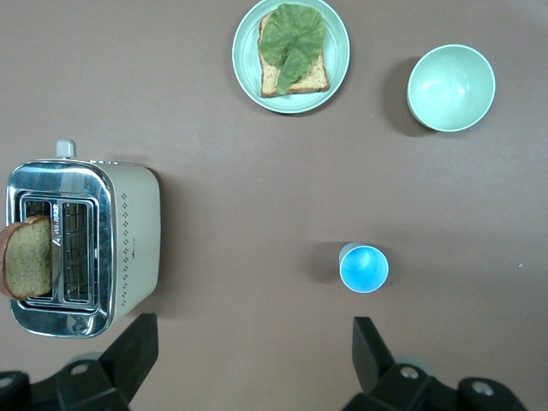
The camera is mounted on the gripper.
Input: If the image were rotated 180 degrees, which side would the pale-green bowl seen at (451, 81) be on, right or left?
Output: left
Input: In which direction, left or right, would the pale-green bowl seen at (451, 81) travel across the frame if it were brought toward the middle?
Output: left
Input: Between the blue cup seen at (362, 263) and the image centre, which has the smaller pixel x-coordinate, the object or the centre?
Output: the centre
